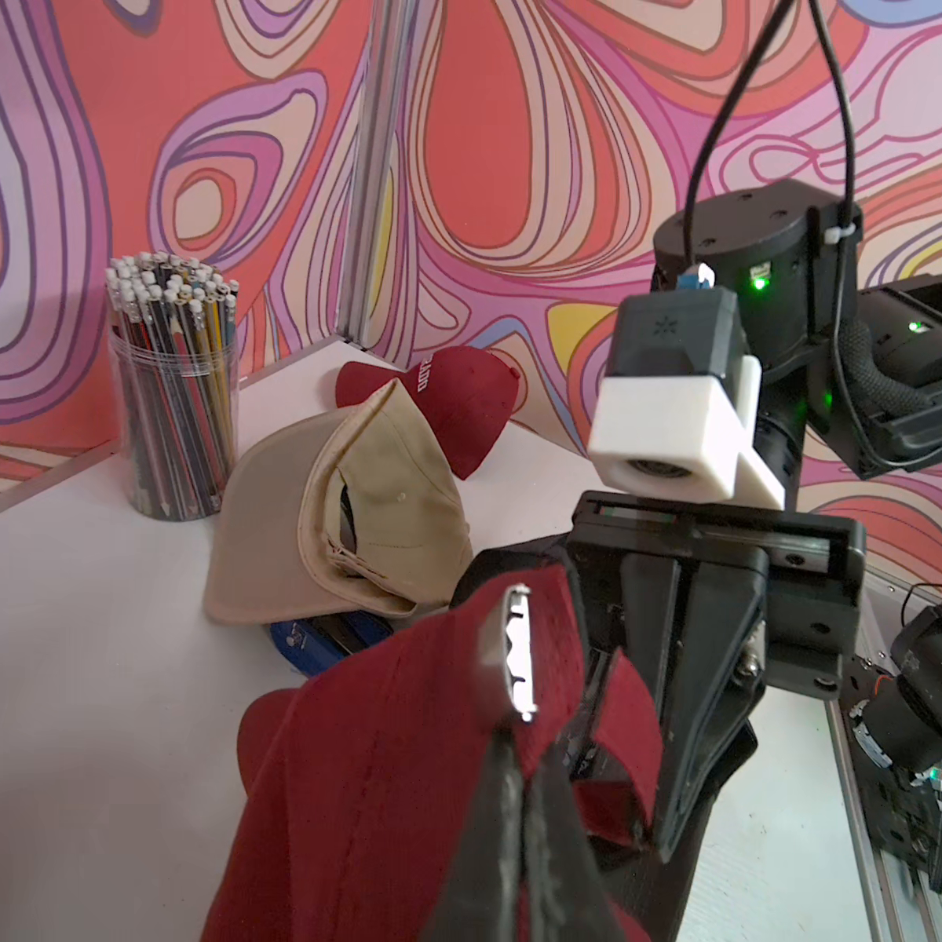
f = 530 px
camera range to the beige cap	40.2 cm.
true width of the beige cap	21.2 cm.
